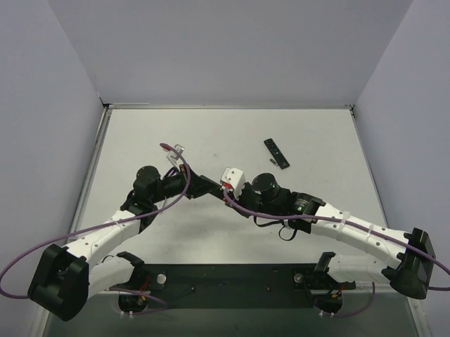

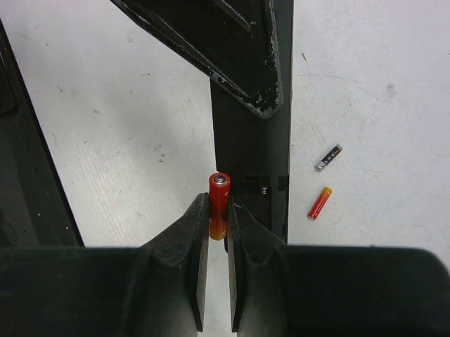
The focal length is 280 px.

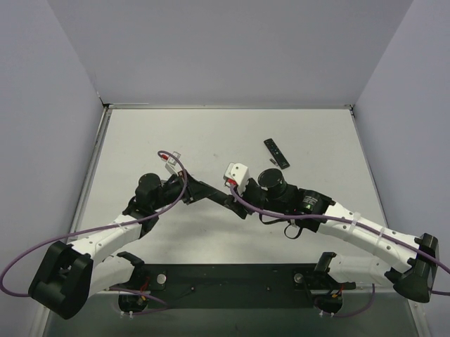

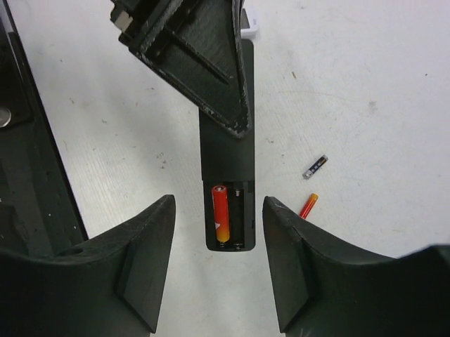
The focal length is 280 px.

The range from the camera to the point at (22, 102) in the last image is 35.5 centimetres.
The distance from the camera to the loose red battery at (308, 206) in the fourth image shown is 36.5 centimetres.
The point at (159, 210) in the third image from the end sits 32.1 centimetres from the camera.
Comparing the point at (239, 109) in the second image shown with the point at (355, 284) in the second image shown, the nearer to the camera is the point at (355, 284) in the second image shown.
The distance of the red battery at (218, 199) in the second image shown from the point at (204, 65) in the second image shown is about 6.2 centimetres.
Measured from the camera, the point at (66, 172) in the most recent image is 34.9 centimetres away.
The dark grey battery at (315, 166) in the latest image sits 37.7 centimetres from the camera.
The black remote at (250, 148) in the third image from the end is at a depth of 13.6 centimetres.
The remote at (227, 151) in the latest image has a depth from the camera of 18.9 centimetres.
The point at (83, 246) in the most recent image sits 7.9 centimetres from the camera.
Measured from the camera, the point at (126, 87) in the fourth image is 38.2 centimetres away.
